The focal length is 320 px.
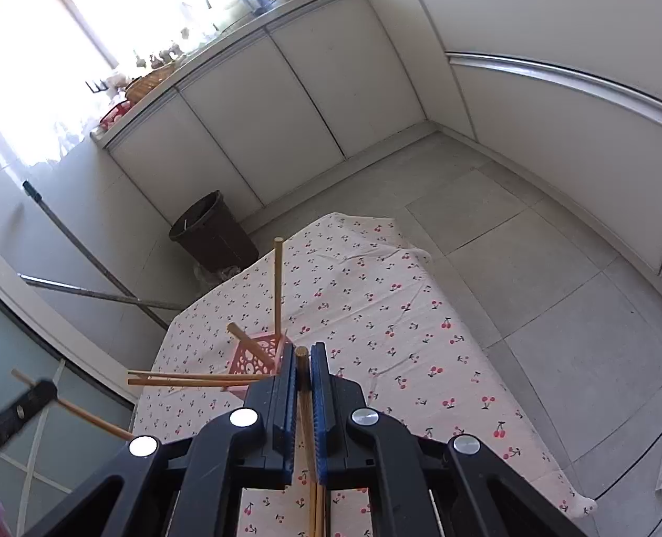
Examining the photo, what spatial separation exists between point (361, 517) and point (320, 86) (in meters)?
1.283

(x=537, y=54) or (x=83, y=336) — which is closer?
(x=537, y=54)

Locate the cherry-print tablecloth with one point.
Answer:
[405,307]

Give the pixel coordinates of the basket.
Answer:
(258, 357)

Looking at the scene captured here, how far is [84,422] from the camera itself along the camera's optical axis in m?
0.444

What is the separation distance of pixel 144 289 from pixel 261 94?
83.8 centimetres

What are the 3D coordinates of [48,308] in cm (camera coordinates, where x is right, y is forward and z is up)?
(-57.7, 47.2, -8.0)

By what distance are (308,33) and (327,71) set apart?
0.170 m

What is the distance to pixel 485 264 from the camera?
28.92 inches

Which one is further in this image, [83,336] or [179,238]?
[179,238]

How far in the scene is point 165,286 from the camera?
1097mm

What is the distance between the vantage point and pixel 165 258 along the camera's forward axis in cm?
117.7

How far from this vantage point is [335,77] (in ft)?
3.607

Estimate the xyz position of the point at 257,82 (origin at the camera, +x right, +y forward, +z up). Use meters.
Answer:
(-0.261, 1.051, 0.704)

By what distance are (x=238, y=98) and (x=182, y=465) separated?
126.8cm

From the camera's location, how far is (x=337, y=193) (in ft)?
4.394

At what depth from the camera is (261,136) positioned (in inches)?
46.68

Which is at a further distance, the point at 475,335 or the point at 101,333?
the point at 101,333

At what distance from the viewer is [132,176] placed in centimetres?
114.9
